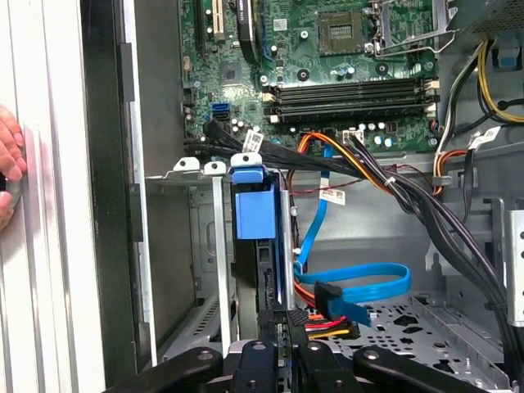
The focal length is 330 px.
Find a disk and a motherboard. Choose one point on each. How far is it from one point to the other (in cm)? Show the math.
Disk: pixel (250, 205), depth ≈ 18.2 cm
Motherboard: pixel (344, 48), depth ≈ 31.1 cm
Offset in the image plane ≈ 17.2 cm
Depth offset = 31.1 - 18.2 = 12.9 cm
Straight-line distance = √(offset in the image plane² + depth offset²) = √(17.2² + 12.9²) = 21.5 cm
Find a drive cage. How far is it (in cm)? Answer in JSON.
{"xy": [205, 246], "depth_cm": 34.1}
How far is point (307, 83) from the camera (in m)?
0.317
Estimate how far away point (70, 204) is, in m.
0.360
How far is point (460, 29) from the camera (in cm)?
27.3
